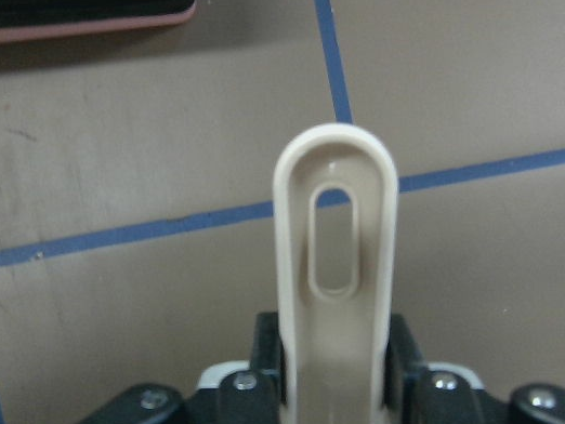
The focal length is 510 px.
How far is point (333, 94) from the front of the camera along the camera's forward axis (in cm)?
29.3

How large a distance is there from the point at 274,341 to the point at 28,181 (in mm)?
212

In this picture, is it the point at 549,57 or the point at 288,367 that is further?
the point at 549,57

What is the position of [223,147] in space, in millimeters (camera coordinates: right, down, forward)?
(-34, -37, 291)

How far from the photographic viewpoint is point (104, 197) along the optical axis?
28.9cm

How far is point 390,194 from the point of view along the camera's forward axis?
13.7cm

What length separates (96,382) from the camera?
29.0 cm

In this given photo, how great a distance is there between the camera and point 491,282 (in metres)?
0.300

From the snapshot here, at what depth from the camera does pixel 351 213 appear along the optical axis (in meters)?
0.295

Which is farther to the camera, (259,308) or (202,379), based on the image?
(259,308)

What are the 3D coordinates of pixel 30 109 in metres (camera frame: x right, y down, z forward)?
(-0.139, -0.057, 0.286)

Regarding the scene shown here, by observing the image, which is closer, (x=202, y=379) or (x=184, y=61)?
(x=202, y=379)

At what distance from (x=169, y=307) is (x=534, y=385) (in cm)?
22.1

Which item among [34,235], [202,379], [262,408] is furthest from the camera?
[34,235]

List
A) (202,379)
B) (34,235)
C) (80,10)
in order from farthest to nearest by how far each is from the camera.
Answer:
(34,235)
(80,10)
(202,379)

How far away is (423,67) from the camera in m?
0.296

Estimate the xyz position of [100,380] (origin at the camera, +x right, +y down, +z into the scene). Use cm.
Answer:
(-10.5, 9.7, 29.0)

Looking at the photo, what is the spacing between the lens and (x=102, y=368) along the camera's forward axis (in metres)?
0.290

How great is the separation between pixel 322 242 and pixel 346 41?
0.117 metres

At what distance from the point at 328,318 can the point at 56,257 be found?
19.3cm

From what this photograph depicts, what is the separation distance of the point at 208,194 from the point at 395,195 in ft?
0.557

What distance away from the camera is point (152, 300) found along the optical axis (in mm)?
291

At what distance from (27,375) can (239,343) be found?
12.1cm
